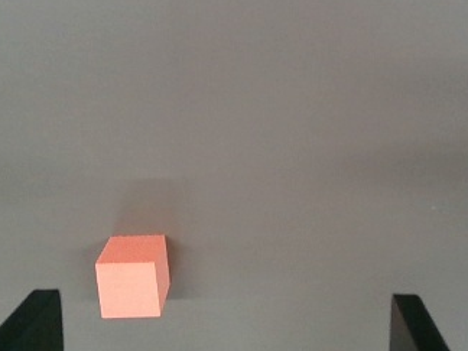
Q1. In which direction and by how much should the end effector translate sideways to align with the orange block?
(A) 123 millimetres left
(B) 123 millimetres right
A1. A

Q2. What is the forward (approach-axis) distance from the jaw tips to the orange block?
(A) 209 millimetres
(B) 379 millimetres
A2. B

